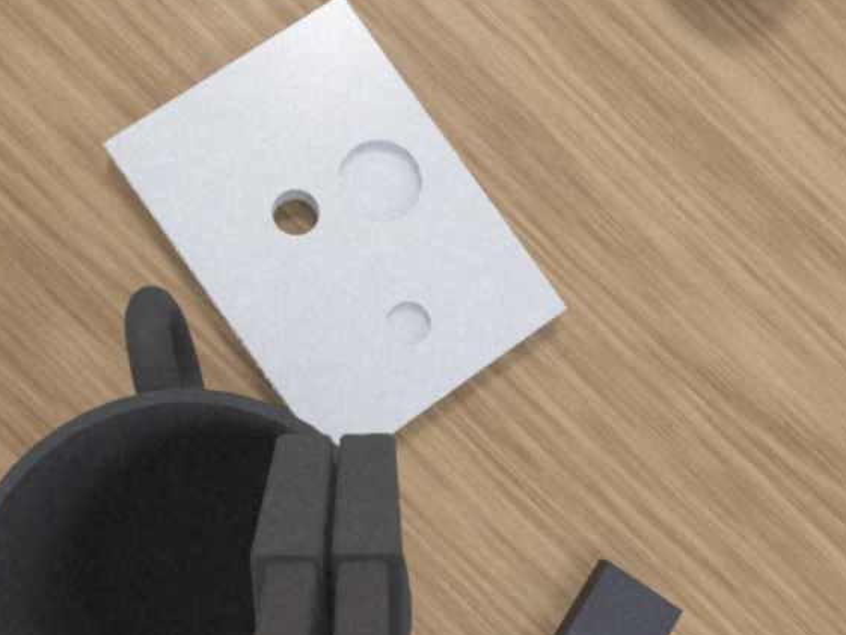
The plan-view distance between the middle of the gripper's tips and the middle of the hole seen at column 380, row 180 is 10.3 centimeters.
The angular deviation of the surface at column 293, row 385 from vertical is 90°.
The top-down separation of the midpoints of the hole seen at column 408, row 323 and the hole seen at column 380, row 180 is 5.0 centimeters.
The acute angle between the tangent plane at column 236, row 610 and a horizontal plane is 0°.
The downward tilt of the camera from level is 76°.
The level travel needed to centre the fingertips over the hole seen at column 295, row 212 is 8.9 centimeters.
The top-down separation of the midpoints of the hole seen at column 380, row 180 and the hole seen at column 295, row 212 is 3.1 centimeters.
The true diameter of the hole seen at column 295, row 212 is 1.6 centimeters.
